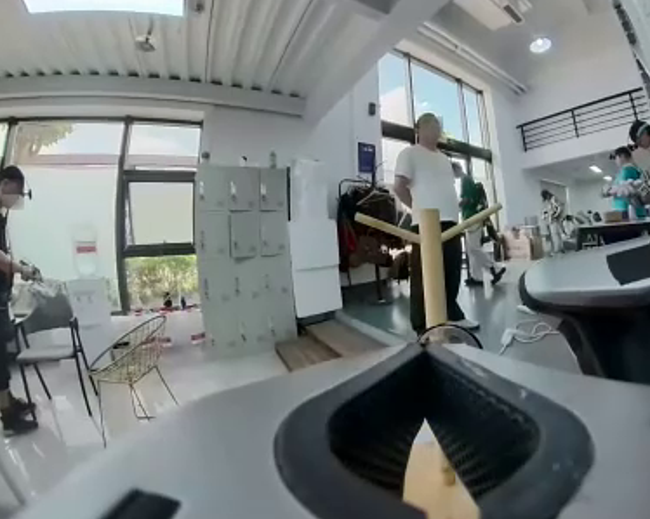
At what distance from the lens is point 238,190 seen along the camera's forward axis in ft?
8.71

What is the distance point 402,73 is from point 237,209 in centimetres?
410.5

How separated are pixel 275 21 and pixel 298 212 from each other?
1840 millimetres

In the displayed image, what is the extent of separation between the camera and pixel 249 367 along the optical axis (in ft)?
8.11

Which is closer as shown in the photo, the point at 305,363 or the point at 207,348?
the point at 305,363

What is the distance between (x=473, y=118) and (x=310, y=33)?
5061mm

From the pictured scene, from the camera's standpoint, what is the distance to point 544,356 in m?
1.13

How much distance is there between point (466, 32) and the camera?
150.83 inches

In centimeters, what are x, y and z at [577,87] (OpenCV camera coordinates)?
(559.2, -398.5, 333.0)

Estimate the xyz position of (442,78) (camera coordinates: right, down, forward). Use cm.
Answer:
(242.7, -414.3, 467.9)

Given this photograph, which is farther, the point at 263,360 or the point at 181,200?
the point at 181,200

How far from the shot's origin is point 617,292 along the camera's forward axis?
0.07 metres

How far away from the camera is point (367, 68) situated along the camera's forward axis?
2067 mm

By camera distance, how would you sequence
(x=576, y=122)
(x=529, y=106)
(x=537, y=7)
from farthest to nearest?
(x=529, y=106) > (x=576, y=122) > (x=537, y=7)

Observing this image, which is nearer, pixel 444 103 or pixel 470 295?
pixel 470 295

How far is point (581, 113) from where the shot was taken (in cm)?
350.0

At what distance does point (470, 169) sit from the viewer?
16.409 feet

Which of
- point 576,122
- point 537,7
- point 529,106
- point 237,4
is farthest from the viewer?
point 529,106

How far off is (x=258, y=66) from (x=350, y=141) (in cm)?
160.9

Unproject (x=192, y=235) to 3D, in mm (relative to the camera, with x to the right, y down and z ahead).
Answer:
(-1592, -249, 3212)

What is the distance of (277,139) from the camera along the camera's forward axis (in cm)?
322.3

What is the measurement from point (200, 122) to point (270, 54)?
1328 mm

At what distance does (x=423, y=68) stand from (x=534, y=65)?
3320mm
